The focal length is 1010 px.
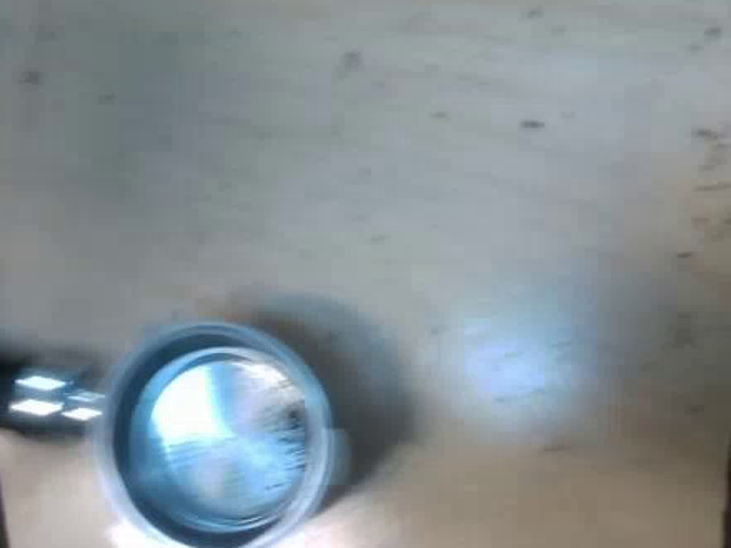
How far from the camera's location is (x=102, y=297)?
0.297 m

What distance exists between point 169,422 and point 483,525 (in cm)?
8.8

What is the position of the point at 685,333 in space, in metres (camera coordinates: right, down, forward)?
(0.081, 0.015, 0.261)

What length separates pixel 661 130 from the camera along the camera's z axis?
0.871ft

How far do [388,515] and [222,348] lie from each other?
65mm

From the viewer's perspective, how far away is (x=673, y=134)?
0.265m

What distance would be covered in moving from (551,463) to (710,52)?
0.112m

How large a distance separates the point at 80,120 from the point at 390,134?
0.305 feet

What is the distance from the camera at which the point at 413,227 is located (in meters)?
0.278

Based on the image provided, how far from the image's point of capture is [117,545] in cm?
29.1

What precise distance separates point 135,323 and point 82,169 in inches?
1.91

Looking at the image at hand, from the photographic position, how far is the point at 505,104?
0.902 ft

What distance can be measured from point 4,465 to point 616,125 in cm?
20.0

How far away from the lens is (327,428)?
0.868 feet

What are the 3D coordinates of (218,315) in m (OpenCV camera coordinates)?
(-0.042, 0.012, 0.289)

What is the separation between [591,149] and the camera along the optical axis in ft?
0.883

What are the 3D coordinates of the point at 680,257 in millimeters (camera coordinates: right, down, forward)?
(80, -4, 262)

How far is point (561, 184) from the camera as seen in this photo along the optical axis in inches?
10.63
